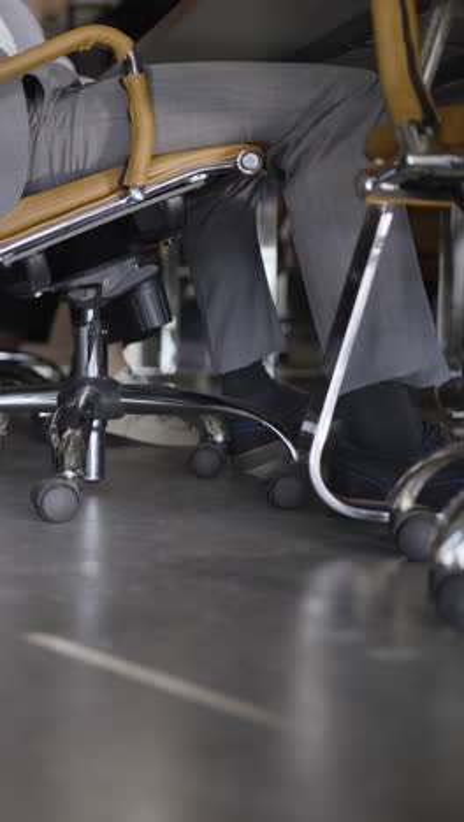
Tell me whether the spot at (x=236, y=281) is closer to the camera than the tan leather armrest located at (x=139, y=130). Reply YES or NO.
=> NO
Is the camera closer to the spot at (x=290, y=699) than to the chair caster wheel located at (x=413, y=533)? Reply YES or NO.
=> YES
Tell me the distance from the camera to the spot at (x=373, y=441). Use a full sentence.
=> From the viewpoint of this photo, the spot at (x=373, y=441) is 2.13 meters away.
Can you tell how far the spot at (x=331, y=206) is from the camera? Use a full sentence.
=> The camera depth at the spot at (x=331, y=206) is 2.10 meters.
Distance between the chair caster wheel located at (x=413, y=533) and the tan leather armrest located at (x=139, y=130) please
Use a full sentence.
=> A straight line from the chair caster wheel located at (x=413, y=533) to the tan leather armrest located at (x=139, y=130) would be 0.65 meters long.
